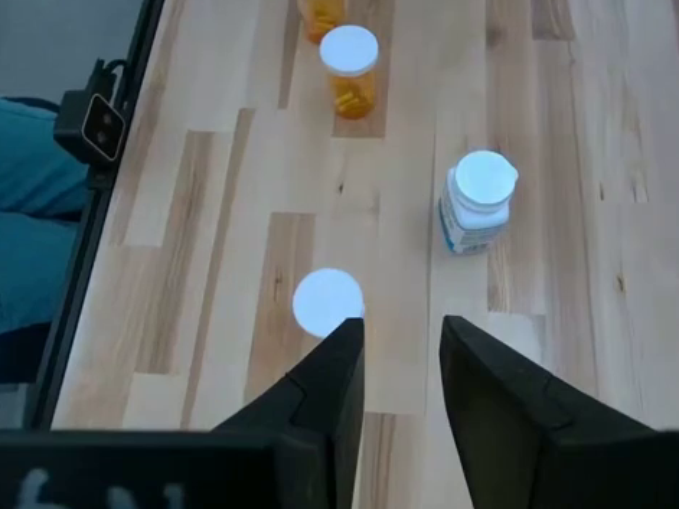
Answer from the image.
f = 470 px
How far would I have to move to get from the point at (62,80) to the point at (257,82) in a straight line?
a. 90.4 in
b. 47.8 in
b
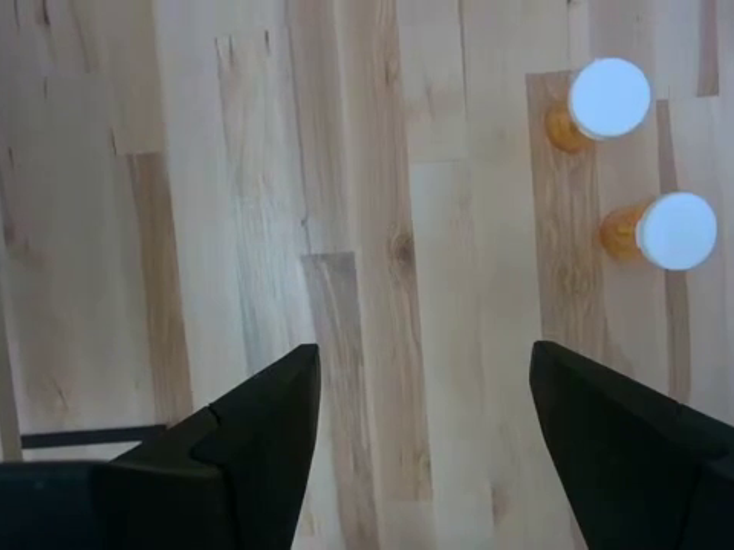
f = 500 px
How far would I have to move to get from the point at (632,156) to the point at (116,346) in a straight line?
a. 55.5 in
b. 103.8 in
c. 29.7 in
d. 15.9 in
d
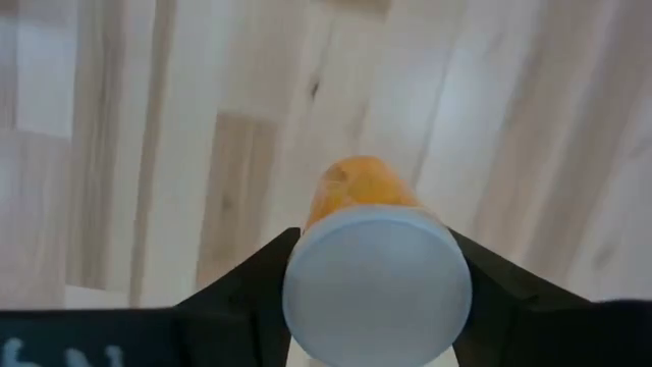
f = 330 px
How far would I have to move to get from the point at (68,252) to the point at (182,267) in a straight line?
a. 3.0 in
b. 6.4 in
a
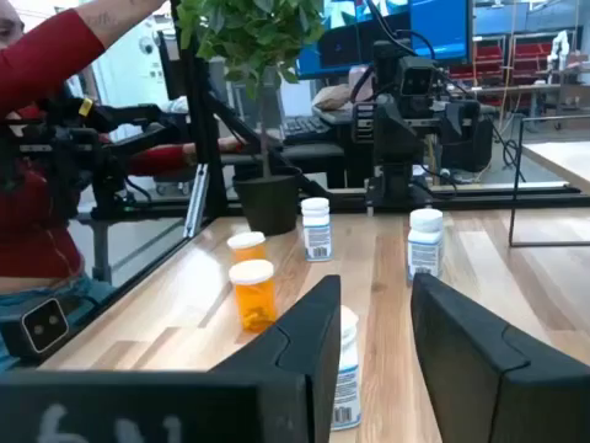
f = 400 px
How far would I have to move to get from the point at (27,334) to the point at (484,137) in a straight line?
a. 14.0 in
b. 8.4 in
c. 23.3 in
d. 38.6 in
c
